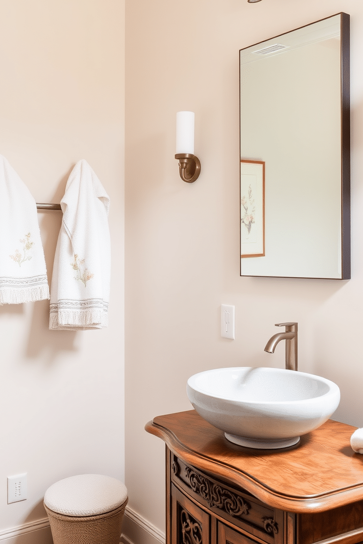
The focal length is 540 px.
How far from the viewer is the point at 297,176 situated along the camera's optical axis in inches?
63.3

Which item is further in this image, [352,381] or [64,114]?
[64,114]

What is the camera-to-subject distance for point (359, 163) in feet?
4.81

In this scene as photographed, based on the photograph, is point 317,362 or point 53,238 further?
point 53,238

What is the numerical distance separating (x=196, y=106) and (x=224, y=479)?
4.50 feet

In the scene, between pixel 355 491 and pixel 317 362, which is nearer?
pixel 355 491

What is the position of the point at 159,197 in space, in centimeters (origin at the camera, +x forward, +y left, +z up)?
(228, 9, 31)

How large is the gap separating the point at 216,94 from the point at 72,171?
703mm

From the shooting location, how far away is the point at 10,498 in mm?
2214

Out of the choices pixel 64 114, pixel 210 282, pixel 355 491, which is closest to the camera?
pixel 355 491

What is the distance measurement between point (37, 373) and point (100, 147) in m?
1.04

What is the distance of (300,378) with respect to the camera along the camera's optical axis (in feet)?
4.87

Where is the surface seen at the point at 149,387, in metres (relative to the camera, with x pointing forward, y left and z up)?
(2.35, 0.14, -0.51)

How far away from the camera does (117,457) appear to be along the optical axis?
2.51m

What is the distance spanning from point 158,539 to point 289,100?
5.81 feet

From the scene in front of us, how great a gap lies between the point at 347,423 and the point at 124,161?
5.14 feet

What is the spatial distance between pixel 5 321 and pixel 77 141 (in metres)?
0.84

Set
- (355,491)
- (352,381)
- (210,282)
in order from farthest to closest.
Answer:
(210,282) > (352,381) > (355,491)

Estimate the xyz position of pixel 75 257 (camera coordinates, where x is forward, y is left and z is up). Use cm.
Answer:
(221, 43, 6)

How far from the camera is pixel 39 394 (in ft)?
7.55

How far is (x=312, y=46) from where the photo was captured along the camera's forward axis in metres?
1.56

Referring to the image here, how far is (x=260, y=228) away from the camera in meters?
1.74

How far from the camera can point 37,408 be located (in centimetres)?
230
